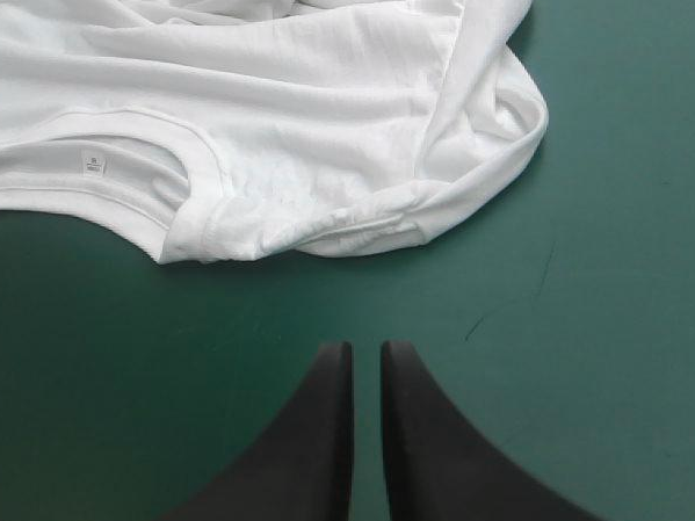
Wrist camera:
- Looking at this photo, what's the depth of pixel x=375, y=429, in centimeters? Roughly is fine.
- Roughly 25 centimeters.
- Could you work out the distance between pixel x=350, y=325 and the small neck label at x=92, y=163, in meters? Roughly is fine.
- Roughly 0.19 meters.
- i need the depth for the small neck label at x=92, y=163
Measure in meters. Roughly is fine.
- Roughly 0.34 meters.
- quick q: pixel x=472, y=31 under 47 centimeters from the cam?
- Yes.
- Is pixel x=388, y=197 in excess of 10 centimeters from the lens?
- Yes.
